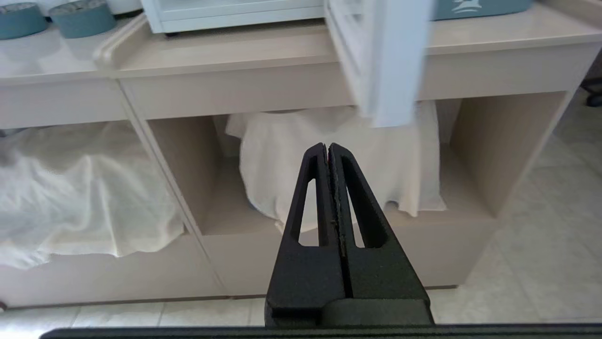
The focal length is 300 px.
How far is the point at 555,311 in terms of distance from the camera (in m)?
1.027

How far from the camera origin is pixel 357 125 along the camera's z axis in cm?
72.6

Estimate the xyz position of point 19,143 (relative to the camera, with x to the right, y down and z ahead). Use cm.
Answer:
(-81.1, -7.0, 86.8)

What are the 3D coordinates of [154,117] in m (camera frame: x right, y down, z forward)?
(-0.290, -0.099, 0.596)

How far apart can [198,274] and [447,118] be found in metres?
0.962

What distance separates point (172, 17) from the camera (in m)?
0.585

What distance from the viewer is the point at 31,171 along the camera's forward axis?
0.820 metres

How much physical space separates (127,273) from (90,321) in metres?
0.284

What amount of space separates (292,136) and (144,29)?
1.247 feet

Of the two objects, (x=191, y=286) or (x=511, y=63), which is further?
(x=191, y=286)

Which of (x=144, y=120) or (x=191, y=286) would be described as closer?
(x=144, y=120)

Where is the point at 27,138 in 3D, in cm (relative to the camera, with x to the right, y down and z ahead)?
(-79.0, -8.6, 87.2)

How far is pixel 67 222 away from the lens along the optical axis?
0.881 metres

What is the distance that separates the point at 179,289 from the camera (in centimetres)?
106.1

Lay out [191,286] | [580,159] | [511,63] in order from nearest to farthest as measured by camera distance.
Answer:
1. [511,63]
2. [191,286]
3. [580,159]

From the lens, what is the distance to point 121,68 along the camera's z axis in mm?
521

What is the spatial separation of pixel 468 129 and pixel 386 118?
0.766 metres

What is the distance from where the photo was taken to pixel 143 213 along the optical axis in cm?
85.7

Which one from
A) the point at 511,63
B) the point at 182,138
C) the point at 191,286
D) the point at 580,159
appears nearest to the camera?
the point at 511,63

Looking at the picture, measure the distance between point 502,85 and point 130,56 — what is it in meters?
0.685

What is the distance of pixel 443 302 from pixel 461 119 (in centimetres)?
63.6

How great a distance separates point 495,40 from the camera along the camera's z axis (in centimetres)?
50.5

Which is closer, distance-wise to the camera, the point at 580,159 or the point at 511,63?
the point at 511,63
